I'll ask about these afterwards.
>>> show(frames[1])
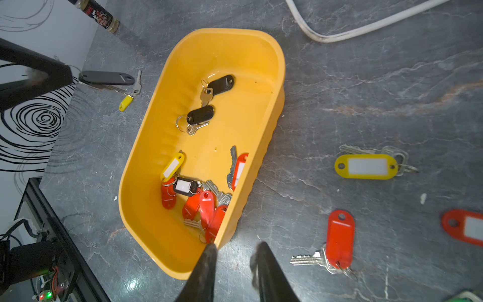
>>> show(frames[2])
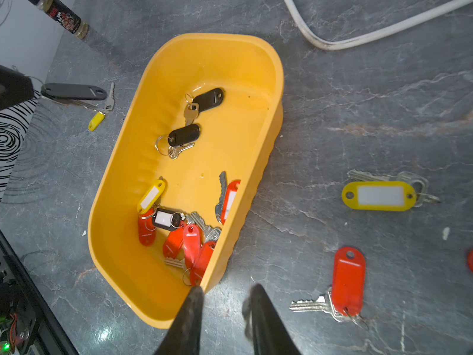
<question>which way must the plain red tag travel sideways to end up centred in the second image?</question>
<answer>left</answer>
